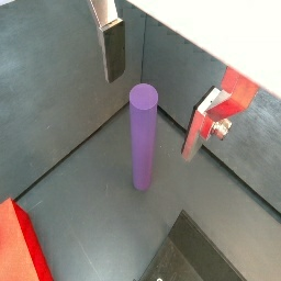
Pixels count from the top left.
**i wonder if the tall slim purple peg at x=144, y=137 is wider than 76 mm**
no

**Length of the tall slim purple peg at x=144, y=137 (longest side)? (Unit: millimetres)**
about 149 mm

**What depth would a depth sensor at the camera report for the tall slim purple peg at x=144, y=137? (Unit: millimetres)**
about 211 mm

